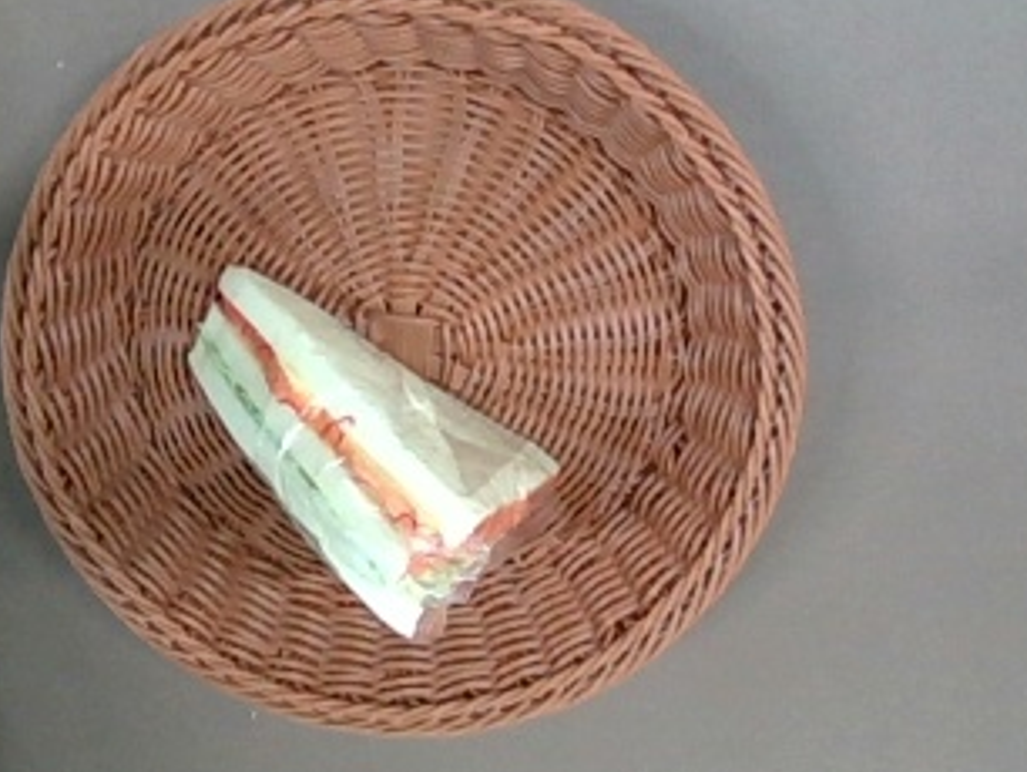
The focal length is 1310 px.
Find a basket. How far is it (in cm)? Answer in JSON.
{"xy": [636, 152], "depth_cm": 47.7}
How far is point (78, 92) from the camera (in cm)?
50.3
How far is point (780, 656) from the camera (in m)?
0.547
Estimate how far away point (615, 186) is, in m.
0.495
